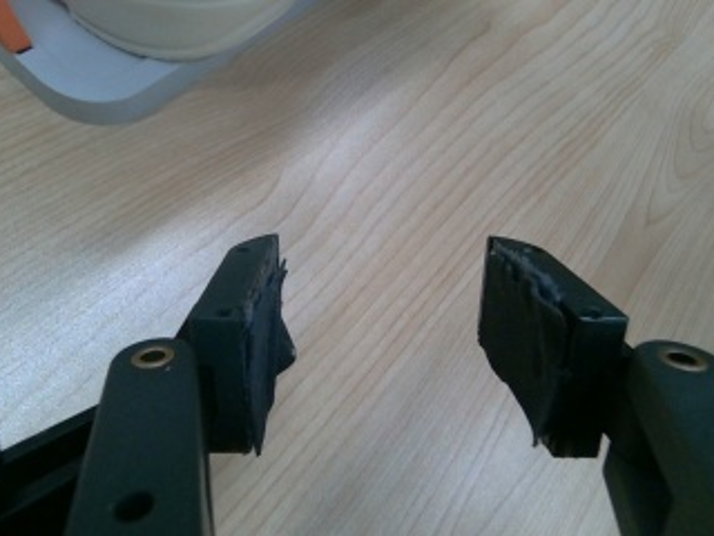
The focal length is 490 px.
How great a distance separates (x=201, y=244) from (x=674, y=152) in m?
0.263

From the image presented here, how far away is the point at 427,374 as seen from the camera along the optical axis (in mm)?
173

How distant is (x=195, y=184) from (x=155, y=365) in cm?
10.8

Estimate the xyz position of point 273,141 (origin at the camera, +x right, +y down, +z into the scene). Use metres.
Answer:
(-0.032, -0.048, 0.182)

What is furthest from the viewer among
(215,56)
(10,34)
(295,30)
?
(295,30)

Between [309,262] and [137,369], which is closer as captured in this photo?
[137,369]

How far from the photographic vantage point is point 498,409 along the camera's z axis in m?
0.179

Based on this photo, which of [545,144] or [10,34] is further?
[545,144]

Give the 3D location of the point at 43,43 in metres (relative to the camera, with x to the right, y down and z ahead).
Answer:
(-0.101, -0.072, 0.150)

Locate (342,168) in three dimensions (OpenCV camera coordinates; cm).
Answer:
(-0.6, -3.9, 18.9)

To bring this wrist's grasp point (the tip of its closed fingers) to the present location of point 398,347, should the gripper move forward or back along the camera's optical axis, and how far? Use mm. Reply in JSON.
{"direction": "forward", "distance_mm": 59}

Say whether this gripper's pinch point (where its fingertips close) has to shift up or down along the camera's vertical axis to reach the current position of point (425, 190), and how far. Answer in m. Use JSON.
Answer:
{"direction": "up", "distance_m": 0.039}

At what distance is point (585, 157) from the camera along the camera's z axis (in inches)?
9.69

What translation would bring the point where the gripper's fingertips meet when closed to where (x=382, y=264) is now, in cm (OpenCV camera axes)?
(0.5, -0.9, 6.8)

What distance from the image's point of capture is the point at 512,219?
0.213 metres

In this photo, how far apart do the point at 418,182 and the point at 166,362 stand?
150 millimetres

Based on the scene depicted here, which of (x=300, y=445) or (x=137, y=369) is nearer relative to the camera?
(x=137, y=369)

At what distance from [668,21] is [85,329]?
384 millimetres

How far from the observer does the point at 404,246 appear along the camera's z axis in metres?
0.188

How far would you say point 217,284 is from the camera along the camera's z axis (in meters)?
0.084

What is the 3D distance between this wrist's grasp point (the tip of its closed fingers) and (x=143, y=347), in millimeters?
56

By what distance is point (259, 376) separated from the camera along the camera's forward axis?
0.083m

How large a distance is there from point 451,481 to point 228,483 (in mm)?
74

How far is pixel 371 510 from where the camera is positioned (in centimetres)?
15.0

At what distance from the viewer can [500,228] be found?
0.686 ft

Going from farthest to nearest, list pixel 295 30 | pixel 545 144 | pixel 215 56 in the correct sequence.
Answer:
pixel 545 144, pixel 295 30, pixel 215 56

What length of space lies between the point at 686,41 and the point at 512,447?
0.998 feet
